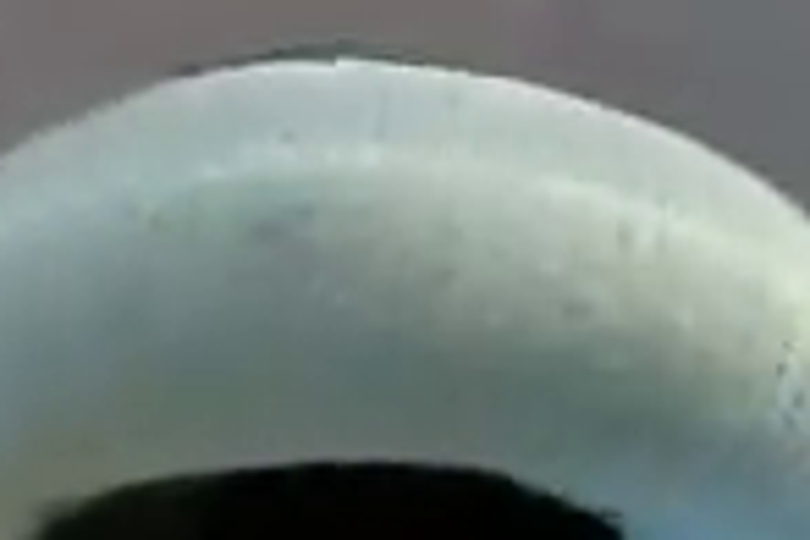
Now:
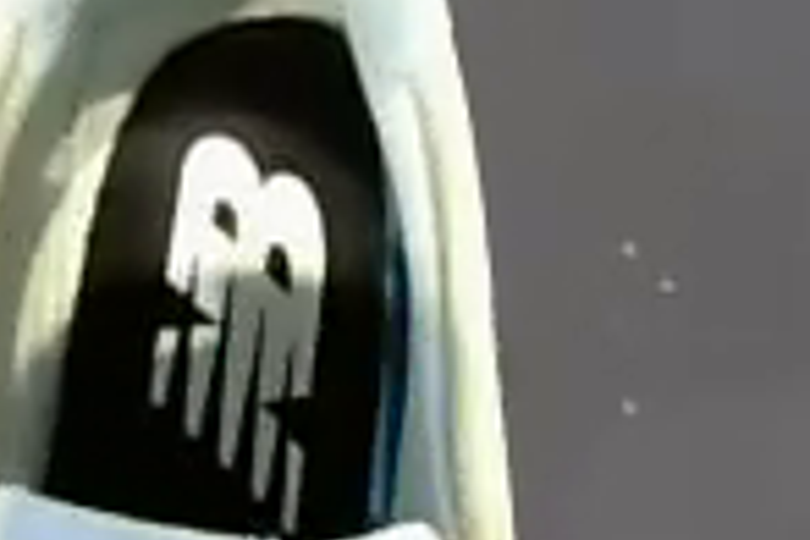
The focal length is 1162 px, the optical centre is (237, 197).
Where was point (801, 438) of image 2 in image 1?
out of view
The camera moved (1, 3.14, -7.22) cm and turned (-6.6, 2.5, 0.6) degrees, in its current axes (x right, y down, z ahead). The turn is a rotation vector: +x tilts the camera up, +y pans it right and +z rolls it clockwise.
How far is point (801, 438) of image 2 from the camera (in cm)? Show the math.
Match in image 1: out of view, so can't triangulate
Depth by eye: about 23.0 cm
